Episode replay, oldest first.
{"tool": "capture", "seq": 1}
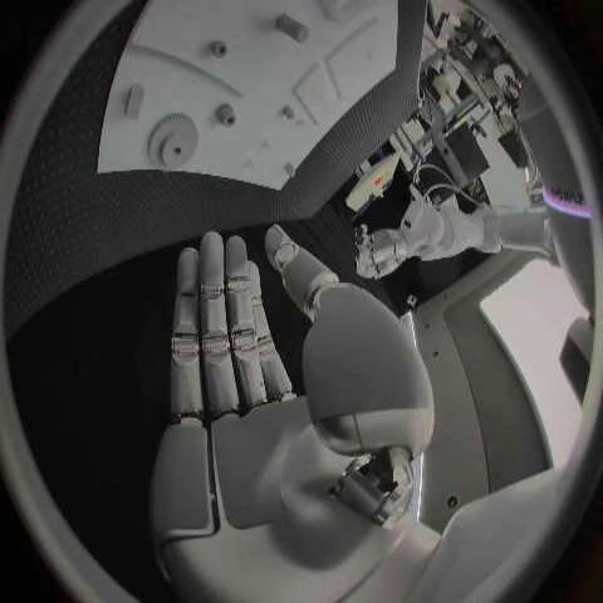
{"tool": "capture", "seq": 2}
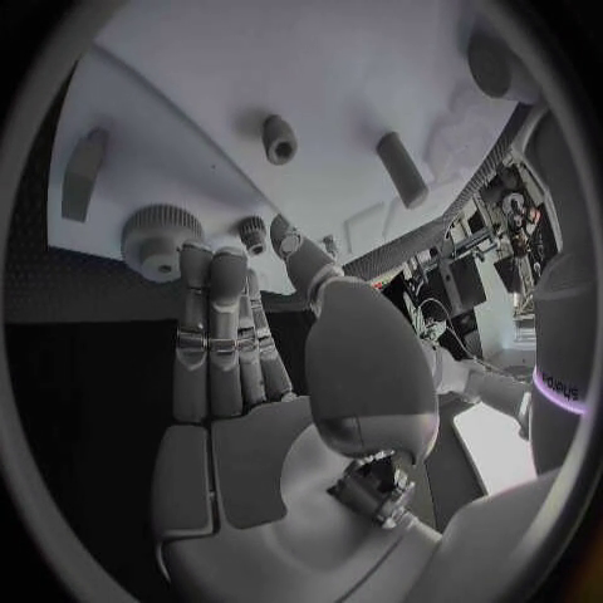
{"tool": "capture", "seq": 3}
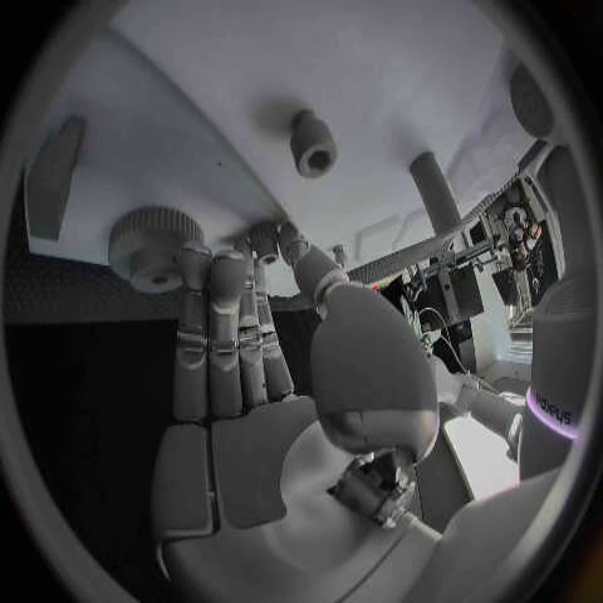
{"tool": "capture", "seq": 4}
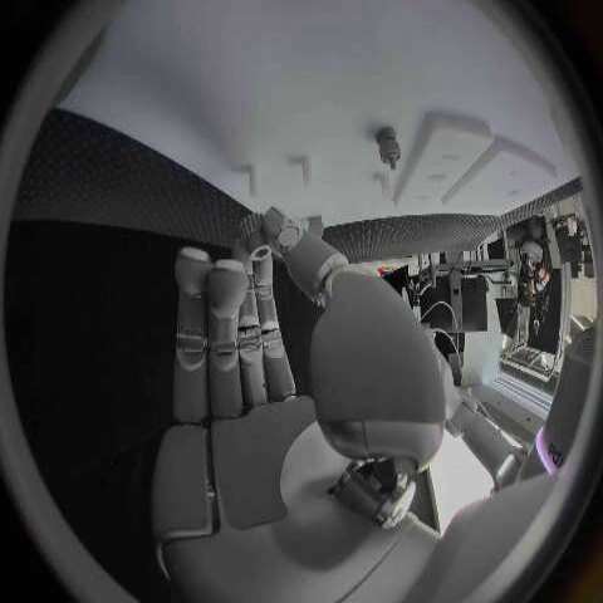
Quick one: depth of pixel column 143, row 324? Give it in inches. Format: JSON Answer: {"answer_in": 13.8}
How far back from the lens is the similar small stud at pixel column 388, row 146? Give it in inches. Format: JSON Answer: {"answer_in": 3.1}
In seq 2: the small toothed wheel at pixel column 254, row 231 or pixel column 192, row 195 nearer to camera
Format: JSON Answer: {"answer": "pixel column 192, row 195"}
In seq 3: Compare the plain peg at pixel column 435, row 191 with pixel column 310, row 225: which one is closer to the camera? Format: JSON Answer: {"answer": "plain peg at pixel column 435, row 191"}
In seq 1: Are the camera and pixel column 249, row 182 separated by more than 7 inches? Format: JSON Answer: {"answer": true}
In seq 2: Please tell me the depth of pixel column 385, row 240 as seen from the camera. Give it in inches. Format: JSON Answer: {"answer_in": 11.1}
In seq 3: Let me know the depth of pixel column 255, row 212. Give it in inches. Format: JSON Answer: {"answer_in": 3.9}
